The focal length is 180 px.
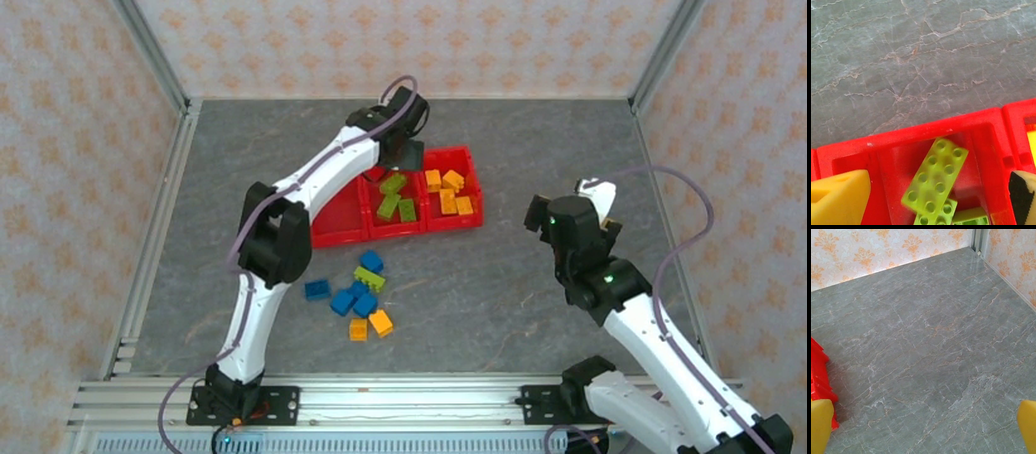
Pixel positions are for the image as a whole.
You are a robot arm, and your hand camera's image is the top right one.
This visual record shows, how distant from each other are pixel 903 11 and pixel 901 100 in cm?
10.0

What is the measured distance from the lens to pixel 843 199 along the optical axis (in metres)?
0.078

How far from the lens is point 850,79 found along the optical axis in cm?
20.3

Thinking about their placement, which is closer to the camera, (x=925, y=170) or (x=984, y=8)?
(x=925, y=170)

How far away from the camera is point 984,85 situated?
0.627 ft

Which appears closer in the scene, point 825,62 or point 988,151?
point 988,151

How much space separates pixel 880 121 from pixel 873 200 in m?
0.076

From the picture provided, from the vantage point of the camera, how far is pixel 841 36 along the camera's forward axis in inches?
8.16

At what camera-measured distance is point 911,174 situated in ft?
0.616

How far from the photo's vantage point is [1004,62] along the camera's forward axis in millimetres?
191

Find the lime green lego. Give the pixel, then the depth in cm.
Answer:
(935, 176), 15.4 cm

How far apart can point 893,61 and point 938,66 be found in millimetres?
49

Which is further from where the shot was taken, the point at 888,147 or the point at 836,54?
the point at 836,54

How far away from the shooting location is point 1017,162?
0.108m

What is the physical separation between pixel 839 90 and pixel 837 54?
0.040 m

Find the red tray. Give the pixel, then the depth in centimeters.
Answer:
(928, 134), 11.5 centimeters

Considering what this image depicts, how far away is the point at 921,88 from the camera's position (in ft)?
0.644

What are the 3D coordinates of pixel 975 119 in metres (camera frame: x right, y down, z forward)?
(0.033, 0.004, 0.113)

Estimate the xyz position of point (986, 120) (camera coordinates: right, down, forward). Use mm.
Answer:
(39, 5, 112)
